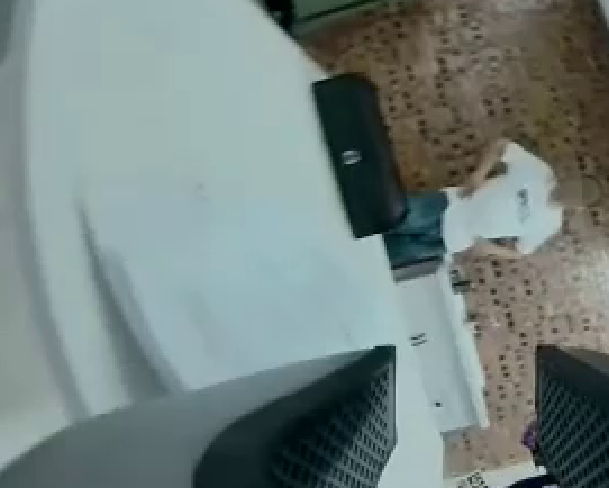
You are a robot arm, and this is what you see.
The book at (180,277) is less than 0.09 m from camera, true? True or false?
false
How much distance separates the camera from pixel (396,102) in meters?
I'd say 2.1 m.
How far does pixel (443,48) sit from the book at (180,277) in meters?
Roughly 2.3 m in a straight line.
